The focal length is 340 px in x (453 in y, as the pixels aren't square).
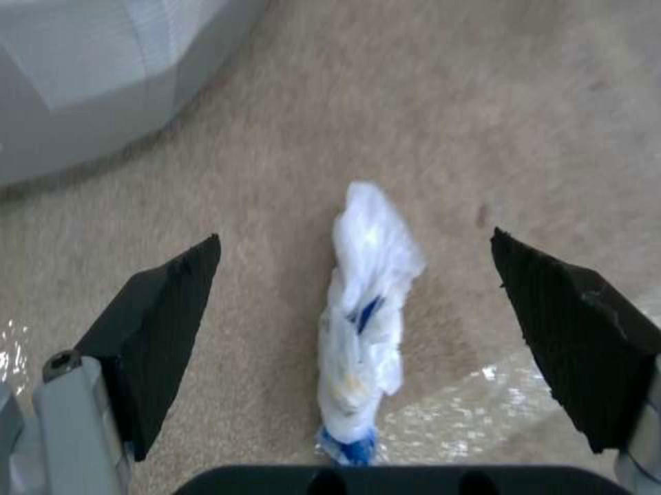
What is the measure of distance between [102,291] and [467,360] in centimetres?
26.9

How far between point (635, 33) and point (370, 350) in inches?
16.77

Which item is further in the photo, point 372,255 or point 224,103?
point 224,103

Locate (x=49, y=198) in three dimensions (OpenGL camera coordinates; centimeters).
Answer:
(-21.0, 2.7, -24.6)

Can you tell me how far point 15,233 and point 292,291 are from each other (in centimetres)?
19.9

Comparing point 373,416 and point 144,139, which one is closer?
point 373,416

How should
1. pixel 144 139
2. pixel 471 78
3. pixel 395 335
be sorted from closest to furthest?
pixel 395 335
pixel 144 139
pixel 471 78

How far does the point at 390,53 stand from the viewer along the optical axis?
1.064 feet

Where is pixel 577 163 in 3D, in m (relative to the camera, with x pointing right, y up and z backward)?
(0.234, 0.060, -0.319)

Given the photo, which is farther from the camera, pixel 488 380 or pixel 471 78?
pixel 471 78

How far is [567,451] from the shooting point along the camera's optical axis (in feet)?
0.810

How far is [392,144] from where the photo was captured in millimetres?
297

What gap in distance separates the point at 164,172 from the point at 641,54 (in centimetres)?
49.8

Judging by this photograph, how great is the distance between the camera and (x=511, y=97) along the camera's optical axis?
12.99 inches

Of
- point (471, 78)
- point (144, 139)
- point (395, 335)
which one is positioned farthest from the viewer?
point (471, 78)

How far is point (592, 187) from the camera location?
1.027 ft

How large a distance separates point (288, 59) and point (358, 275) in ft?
0.576

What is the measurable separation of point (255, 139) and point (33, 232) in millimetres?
167

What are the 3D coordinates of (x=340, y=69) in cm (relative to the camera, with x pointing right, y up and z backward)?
(0.7, 12.4, -31.1)

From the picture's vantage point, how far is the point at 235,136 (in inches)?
10.97

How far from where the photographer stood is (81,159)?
247 mm

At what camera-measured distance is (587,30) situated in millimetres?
370

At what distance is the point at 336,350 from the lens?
21.0cm
